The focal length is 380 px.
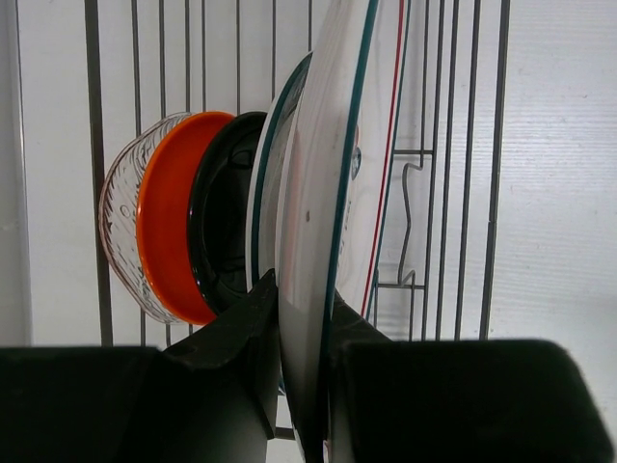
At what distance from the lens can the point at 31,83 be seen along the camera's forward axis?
370 millimetres

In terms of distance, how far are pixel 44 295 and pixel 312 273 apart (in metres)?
0.420

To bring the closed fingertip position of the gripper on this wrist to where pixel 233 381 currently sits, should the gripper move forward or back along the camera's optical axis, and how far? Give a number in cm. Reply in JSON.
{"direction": "back", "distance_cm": 9.1}

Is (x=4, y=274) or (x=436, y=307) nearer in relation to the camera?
(x=436, y=307)

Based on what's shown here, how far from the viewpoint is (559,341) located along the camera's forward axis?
0.318 m

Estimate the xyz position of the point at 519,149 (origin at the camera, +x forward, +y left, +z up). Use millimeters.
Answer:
(307, -170, 71)

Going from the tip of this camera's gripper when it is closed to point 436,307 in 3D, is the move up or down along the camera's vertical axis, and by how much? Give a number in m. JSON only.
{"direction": "down", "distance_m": 0.046}

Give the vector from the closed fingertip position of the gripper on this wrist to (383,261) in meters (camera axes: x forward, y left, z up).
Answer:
(0.185, -0.069, -0.006)

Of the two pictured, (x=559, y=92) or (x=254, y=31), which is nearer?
(x=559, y=92)

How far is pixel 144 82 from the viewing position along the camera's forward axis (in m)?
0.350

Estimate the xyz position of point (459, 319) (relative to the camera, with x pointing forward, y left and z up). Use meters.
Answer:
(0.329, -0.130, -0.073)

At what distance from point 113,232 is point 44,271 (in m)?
0.237

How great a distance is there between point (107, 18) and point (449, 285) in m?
0.398

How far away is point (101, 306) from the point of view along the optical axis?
0.385m

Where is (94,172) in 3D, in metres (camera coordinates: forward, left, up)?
(0.369, 0.213, 0.064)

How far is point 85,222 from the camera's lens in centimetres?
37.7

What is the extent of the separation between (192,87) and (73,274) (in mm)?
226

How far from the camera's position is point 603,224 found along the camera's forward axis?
30.3cm

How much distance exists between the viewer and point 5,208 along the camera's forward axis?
15.96 inches

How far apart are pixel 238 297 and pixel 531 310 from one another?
24.8 cm

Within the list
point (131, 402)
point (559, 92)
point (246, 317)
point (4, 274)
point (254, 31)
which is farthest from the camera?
point (4, 274)

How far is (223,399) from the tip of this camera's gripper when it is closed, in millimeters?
97

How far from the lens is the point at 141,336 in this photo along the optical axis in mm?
381

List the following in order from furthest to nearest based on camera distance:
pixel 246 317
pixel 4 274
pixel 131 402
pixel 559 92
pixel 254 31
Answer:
pixel 4 274
pixel 254 31
pixel 559 92
pixel 246 317
pixel 131 402

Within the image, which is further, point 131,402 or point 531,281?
point 531,281

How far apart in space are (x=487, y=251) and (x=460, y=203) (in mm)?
47

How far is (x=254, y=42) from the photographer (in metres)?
0.330
